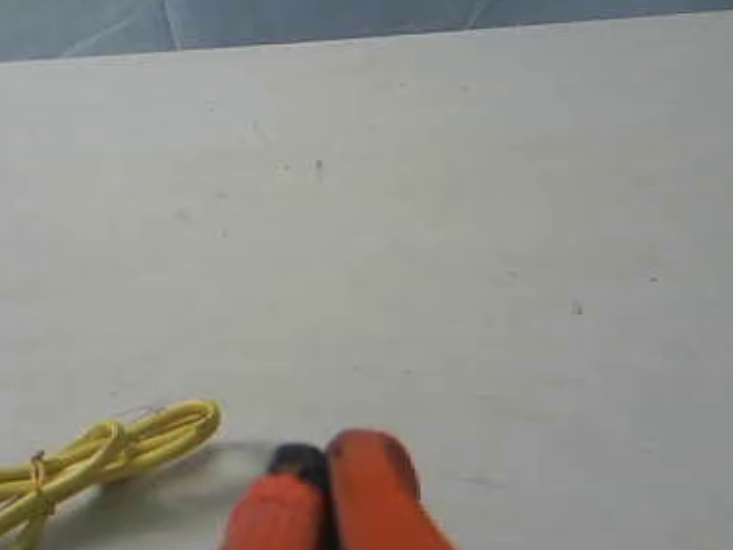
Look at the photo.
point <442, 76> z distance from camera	60.8 cm.
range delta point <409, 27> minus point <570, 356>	39.3 cm.
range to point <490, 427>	36.2 cm.
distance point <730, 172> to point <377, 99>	21.2 cm.
